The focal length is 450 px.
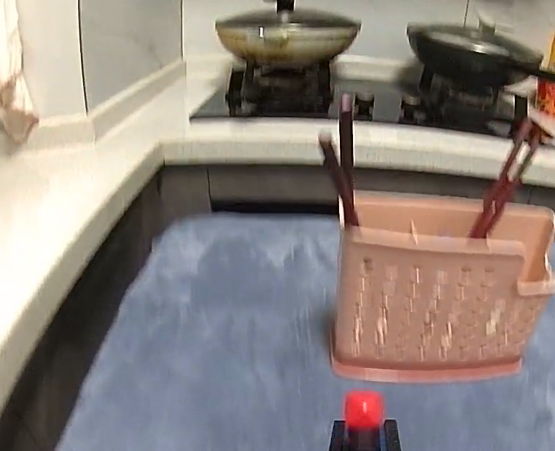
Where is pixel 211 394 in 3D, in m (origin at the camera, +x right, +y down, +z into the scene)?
(-0.060, 0.142, 0.366)

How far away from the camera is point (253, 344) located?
1.363 ft

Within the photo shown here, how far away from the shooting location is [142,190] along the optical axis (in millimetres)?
713

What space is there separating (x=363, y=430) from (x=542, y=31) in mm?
1372

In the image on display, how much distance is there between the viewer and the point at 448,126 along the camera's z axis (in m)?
0.817

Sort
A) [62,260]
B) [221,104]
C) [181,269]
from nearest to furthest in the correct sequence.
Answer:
[62,260] → [181,269] → [221,104]

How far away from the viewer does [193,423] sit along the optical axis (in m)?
0.340

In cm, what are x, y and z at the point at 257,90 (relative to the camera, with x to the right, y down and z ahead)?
(-5.2, -29.5, 95.8)

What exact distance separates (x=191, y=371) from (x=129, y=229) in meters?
0.341

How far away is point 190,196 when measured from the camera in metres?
0.816

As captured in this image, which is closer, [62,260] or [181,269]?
[62,260]

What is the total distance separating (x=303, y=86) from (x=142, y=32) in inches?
15.56

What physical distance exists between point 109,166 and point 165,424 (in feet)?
1.456

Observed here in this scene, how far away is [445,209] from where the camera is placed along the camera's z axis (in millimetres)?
355

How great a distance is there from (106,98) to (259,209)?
38.0cm

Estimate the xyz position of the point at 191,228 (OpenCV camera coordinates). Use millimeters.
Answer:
(-116, 2, 600)

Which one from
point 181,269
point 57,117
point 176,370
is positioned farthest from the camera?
point 57,117

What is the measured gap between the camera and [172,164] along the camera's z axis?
2.568 feet

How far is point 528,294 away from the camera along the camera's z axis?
12.38 inches

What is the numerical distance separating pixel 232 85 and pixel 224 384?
0.710 m

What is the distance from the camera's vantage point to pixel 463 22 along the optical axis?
3.639 feet

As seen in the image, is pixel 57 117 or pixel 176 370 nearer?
pixel 176 370

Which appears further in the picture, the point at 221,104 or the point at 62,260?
the point at 221,104
